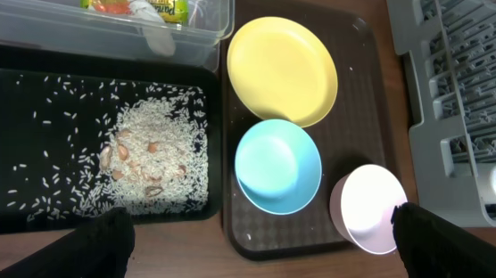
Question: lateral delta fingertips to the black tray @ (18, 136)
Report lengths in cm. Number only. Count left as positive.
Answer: 26.1

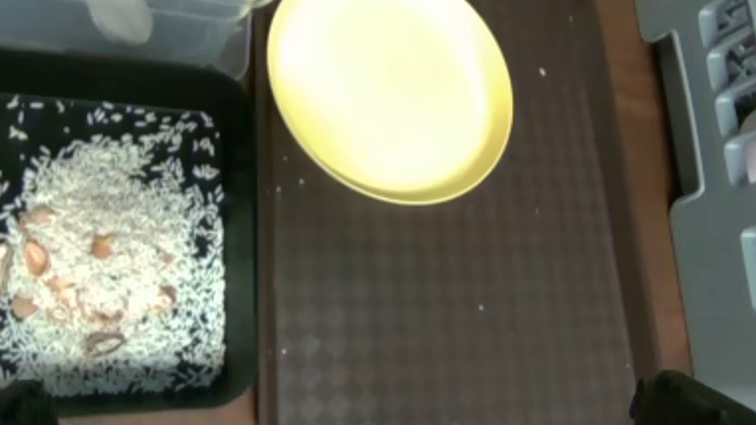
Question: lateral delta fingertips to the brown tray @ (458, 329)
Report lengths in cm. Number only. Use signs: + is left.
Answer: -7.7

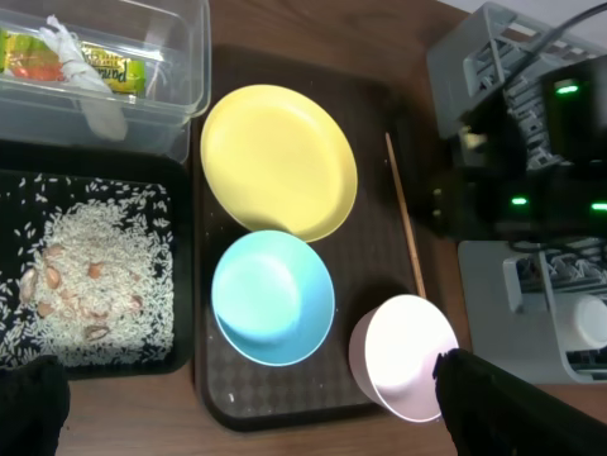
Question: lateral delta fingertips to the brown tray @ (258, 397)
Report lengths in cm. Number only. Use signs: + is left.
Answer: -0.9

